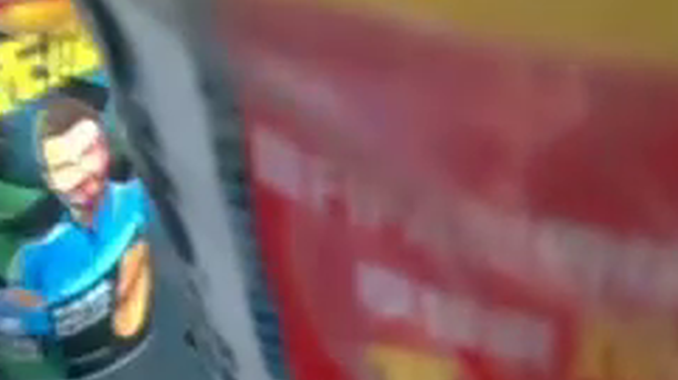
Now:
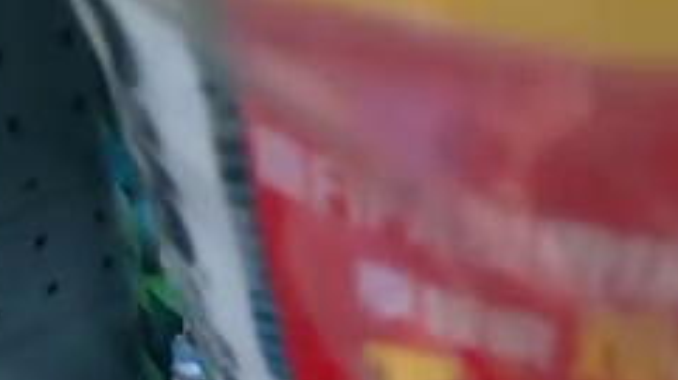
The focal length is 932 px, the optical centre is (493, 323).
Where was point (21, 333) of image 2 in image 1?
out of view
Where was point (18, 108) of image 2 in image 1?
out of view
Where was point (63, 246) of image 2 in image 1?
out of view
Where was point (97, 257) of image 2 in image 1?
out of view
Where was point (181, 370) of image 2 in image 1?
out of view
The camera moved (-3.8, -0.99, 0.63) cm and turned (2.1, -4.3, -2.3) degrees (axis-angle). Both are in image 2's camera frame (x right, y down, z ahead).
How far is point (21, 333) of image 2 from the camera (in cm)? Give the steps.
Match in image 1: out of view, so can't triangulate
Estimated depth ≈ 36.9 cm
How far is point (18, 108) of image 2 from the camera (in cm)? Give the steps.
Match in image 1: out of view, so can't triangulate
Estimated depth ≈ 32.0 cm
